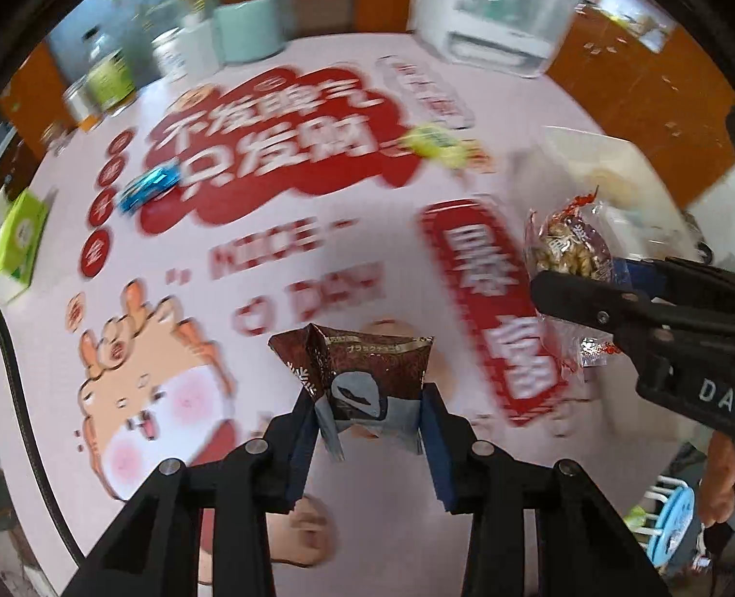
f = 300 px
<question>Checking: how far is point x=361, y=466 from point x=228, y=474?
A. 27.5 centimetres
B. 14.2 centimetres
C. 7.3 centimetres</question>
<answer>B.</answer>
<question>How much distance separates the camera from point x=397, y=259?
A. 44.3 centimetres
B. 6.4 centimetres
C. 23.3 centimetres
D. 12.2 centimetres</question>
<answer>C.</answer>
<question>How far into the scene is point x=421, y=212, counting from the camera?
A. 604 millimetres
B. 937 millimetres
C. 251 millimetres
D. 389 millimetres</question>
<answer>C.</answer>
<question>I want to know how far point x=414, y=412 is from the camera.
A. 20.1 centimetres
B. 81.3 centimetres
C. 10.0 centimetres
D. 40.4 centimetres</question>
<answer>C.</answer>
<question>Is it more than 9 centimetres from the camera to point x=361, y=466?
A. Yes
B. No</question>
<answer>A.</answer>
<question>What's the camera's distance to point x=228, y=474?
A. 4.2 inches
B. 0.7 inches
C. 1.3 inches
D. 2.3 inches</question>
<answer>D.</answer>
